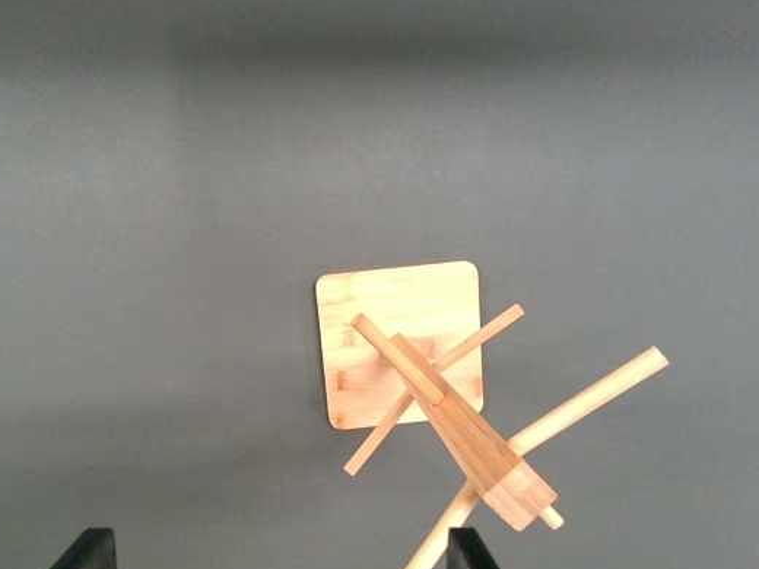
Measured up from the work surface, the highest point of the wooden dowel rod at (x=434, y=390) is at 9.9 in.
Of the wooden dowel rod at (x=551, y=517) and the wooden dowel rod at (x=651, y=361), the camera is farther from the wooden dowel rod at (x=551, y=517).
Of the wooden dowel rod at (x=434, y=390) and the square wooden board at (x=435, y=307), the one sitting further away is the square wooden board.
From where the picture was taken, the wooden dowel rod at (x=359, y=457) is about 17.0 in away.
